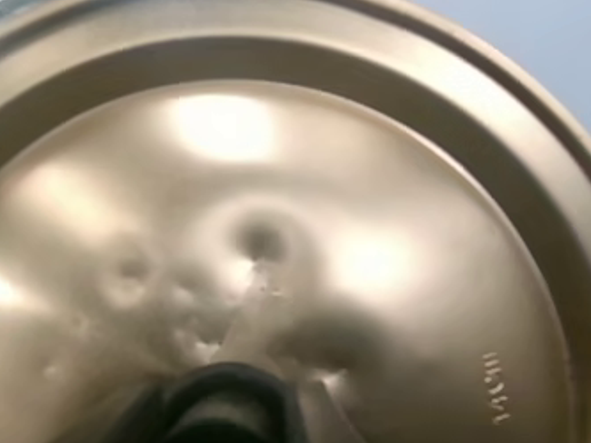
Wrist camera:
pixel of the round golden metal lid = (435, 293)
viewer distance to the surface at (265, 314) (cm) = 15
